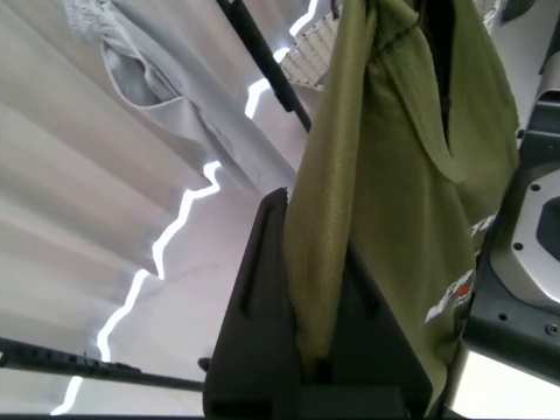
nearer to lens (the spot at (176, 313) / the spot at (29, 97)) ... The spot at (29, 97)
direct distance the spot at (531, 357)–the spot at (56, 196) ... 1267mm
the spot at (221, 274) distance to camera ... 1383mm
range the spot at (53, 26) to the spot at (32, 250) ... 678mm
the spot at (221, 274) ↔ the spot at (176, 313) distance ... 222mm
